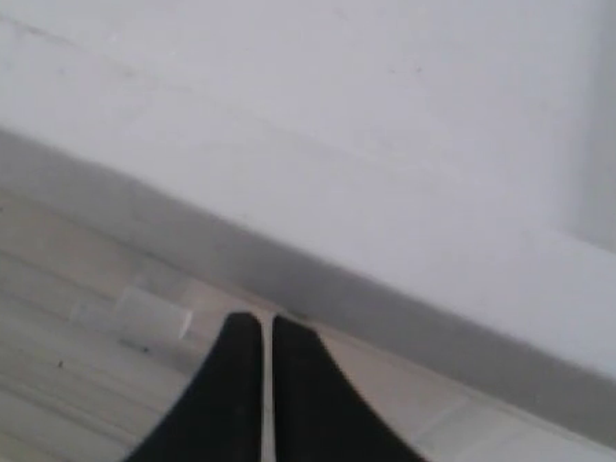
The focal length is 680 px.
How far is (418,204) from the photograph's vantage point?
98 millimetres

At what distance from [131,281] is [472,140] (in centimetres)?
7.6

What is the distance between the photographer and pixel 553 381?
9.5 centimetres

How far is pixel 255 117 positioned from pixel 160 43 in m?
0.024

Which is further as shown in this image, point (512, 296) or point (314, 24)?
point (314, 24)

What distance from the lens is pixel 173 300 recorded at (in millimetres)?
141

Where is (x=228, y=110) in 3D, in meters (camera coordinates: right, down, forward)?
(-0.012, -0.018, 0.102)

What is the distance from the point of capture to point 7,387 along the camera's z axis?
0.223 meters

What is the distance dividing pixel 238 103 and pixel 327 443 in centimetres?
5.5

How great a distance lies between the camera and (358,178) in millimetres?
100

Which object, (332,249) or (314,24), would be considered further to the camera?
(314,24)

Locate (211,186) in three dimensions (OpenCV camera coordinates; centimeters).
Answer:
(-1.4, -0.6, 9.5)

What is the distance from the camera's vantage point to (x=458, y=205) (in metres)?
0.100

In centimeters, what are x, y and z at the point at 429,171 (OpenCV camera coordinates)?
(1.9, -1.0, 10.8)

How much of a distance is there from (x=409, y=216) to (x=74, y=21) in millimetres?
63

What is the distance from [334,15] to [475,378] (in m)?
0.067

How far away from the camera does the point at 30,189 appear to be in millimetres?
102

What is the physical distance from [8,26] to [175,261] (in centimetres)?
4.5

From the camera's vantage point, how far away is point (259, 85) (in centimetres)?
11.0

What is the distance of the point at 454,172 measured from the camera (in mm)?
109
